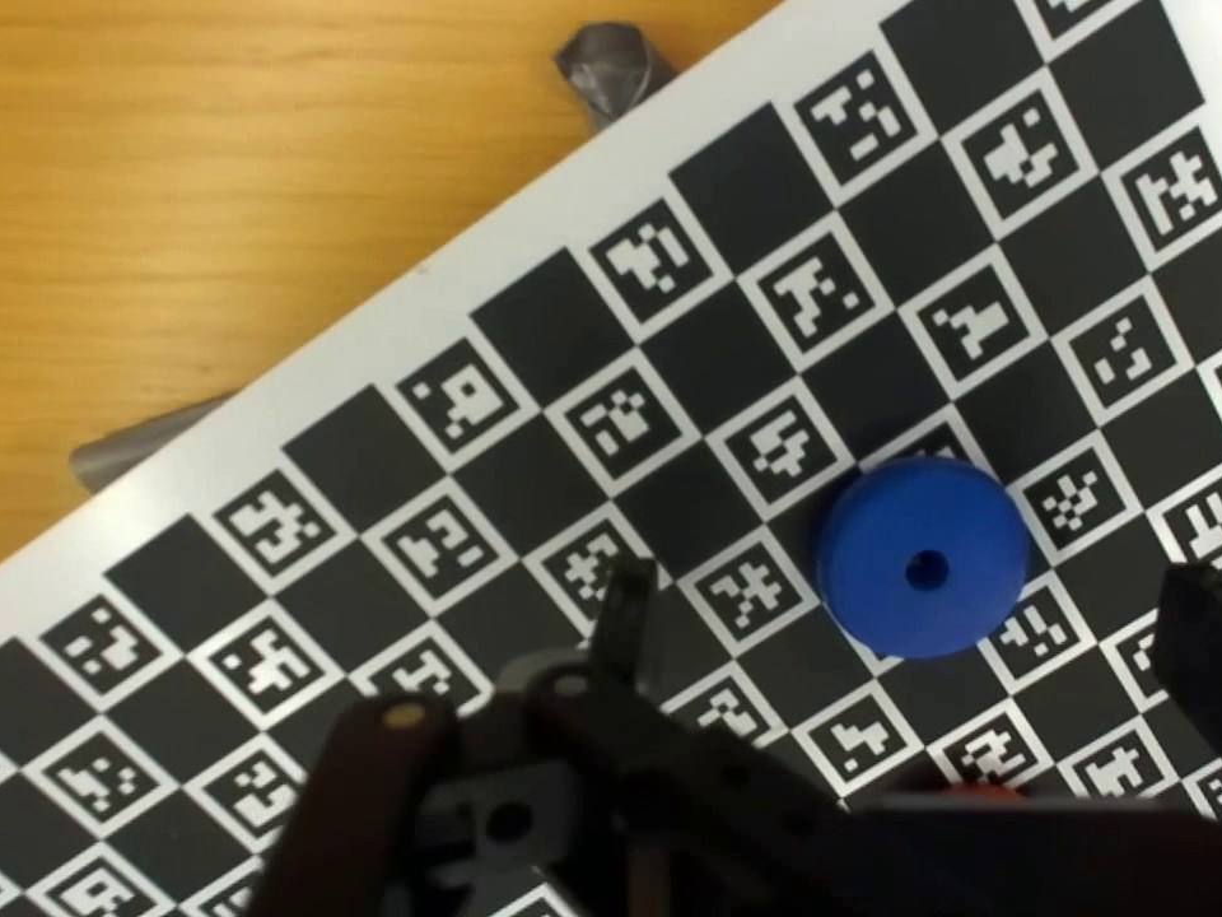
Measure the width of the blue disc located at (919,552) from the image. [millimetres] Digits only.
37
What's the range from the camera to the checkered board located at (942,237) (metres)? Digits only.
0.158
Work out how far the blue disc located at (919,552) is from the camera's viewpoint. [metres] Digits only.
0.164
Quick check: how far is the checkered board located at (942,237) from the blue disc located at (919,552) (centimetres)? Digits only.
5.4
